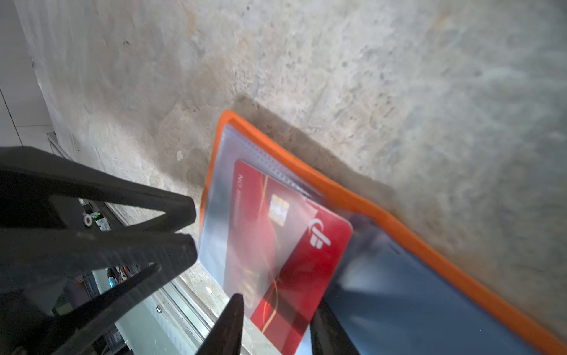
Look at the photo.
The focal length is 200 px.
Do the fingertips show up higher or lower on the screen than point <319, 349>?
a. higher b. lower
a
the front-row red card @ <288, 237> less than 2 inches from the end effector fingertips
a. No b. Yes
b
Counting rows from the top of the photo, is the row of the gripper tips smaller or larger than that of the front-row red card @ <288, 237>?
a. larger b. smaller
a
